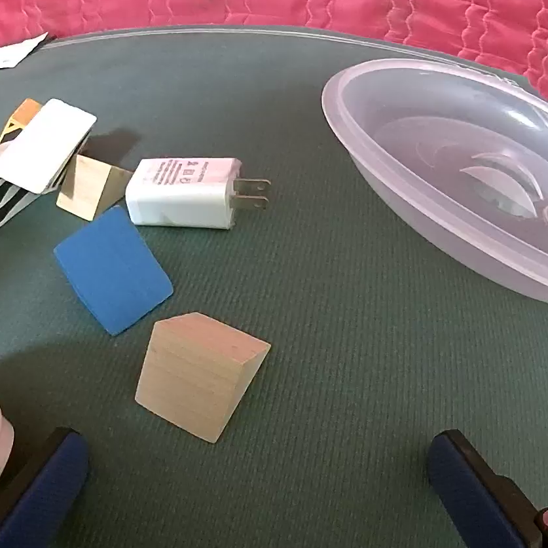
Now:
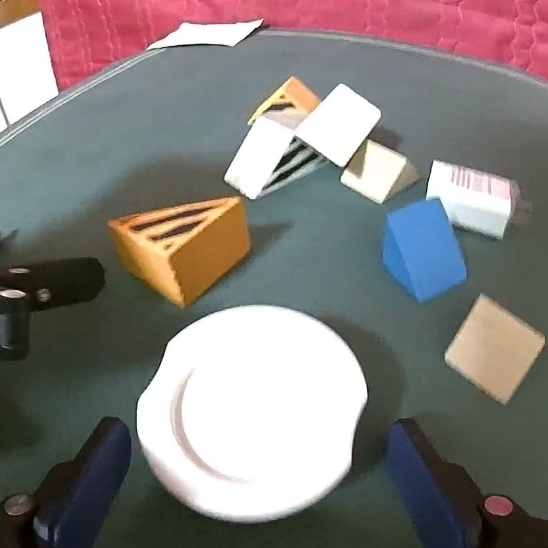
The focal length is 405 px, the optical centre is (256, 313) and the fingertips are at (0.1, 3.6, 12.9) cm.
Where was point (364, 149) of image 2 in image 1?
[73, 166]
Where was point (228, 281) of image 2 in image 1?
out of view
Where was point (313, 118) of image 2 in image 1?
[14, 151]
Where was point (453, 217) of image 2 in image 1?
[163, 219]
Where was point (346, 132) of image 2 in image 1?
[50, 155]
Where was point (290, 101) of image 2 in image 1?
[19, 127]
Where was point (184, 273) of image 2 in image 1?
out of view
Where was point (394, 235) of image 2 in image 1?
[62, 266]
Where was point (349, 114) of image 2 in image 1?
[56, 132]
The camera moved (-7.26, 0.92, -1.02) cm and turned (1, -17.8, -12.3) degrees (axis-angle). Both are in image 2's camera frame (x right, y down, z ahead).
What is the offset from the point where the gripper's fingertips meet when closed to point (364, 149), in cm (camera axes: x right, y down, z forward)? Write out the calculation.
In image 1: (73, 166)
Lens distortion: too large to triangulate
Depth by eye ≈ 19.8 cm
Right of the camera ≈ 5.8 cm
Down from the camera ≈ -8.8 cm
Offset = (right, down, depth) - fingertips = (5.8, -8.8, 19.8) - (0.1, 3.6, 12.9) = (5.7, -12.4, 6.9) cm
Would closing now pinch that exact spot? no
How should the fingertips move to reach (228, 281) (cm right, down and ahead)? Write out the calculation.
In image 1: out of view, so can't triangulate
Depth by eye ≈ 17.1 cm
Right of the camera = (x - centre x) × depth / focal length = (228 - 256) × 17.1 / 405 = -1.2 cm
Down from the camera = (y - centre y) × depth / focal length = (281 - 313) × 17.1 / 405 = -1.4 cm
Offset = (right, down, depth) - fingertips = (-1.2, -1.4, 17.1) - (0.1, 3.6, 12.9) = (-1.3, -5.0, 4.2) cm
Would closing now pinch that exact spot? no
